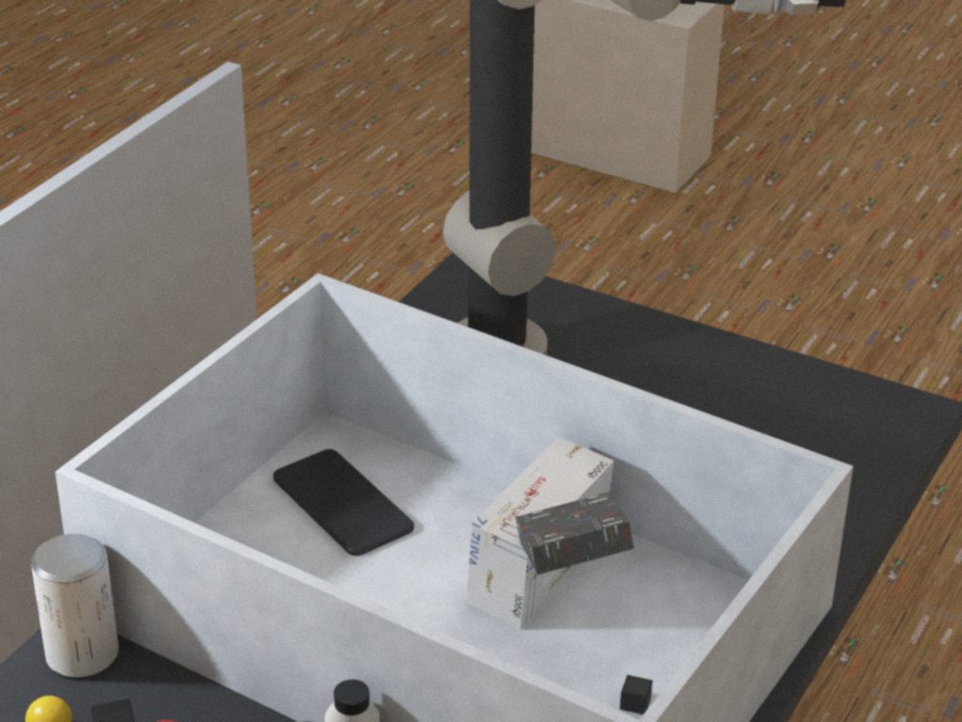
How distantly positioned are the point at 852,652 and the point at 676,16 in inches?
54.87

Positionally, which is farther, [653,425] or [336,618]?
[653,425]

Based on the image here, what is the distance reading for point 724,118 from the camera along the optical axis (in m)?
4.085

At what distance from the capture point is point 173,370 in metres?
2.514

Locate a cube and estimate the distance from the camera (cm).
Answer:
(636, 694), 173.7 cm

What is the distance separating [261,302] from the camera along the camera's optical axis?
3.486 meters

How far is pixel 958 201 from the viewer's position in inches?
150.13

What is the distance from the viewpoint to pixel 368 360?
2.042m

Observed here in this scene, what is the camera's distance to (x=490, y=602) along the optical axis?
6.043 feet

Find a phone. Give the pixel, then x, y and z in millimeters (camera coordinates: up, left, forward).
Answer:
(343, 502), at (-143, 139, 1978)

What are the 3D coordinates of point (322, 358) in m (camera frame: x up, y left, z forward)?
(0.002, 0.168, 2.078)

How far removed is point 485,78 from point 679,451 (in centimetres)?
42.7

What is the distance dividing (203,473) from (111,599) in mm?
216

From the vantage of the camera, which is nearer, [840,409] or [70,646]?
[70,646]

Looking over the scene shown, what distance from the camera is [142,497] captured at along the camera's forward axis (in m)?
1.868

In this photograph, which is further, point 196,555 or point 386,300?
point 386,300

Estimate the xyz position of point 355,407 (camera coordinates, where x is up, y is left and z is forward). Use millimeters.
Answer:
(-50, 134, 2089)

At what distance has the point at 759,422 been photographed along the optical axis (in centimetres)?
211.8

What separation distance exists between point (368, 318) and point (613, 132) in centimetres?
189.0
